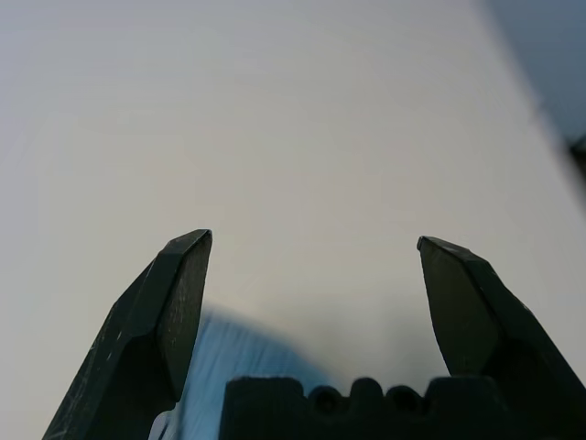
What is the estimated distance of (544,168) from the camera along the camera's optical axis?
1.036 ft

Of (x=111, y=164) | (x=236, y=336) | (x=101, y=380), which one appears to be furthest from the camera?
(x=111, y=164)

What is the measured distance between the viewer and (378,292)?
23.3 cm

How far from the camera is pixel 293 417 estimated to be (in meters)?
0.06

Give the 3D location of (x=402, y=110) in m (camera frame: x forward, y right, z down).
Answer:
(0.368, 0.117, -0.112)

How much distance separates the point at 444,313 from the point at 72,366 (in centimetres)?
19.9

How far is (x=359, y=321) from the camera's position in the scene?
22.1cm

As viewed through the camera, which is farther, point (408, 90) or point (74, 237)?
point (408, 90)

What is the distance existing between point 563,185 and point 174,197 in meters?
0.32

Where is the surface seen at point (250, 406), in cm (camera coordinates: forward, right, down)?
(6.1, -0.6, 3.2)

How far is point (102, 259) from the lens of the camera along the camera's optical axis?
0.803 ft

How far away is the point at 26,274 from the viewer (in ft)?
0.77

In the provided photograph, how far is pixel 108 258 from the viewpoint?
246 millimetres

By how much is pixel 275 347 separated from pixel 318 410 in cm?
15.4

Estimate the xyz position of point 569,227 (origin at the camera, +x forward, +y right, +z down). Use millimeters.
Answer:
(271, 215, 6)

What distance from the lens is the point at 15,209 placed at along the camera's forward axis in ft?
0.89

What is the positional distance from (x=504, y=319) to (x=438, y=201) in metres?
0.22

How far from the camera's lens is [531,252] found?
0.26 meters

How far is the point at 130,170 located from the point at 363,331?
8.89 inches

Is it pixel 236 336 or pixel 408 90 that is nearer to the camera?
pixel 236 336

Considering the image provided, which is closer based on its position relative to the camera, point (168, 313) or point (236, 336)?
point (168, 313)

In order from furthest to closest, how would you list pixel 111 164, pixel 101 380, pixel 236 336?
pixel 111 164 → pixel 236 336 → pixel 101 380
